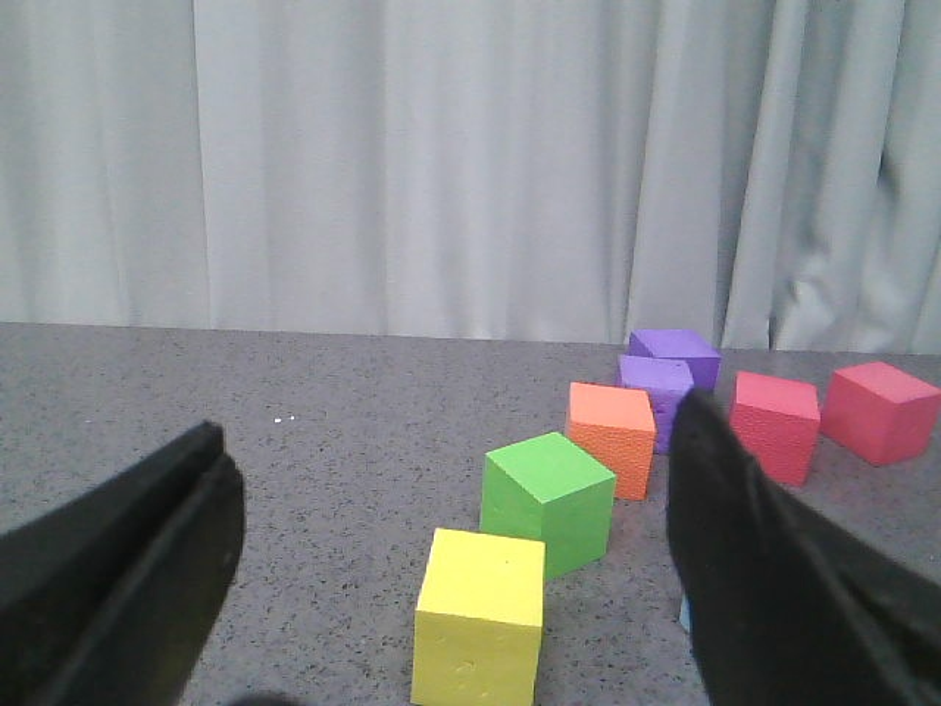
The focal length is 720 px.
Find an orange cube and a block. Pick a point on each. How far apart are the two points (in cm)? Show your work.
Orange cube: at (609, 422), depth: about 51.6 cm
Block: at (879, 411), depth: about 58.8 cm
Gap in the image plane: about 23.1 cm
Depth gap = 58.8 - 51.6 = 7.2 cm
Straight-line distance = sqrt(gap in the image plane^2 + depth gap^2) = sqrt(23.1^2 + 7.2^2) = 24.2 cm
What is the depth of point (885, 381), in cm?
60.8
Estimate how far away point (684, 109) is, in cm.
68.4
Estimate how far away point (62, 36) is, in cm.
67.5
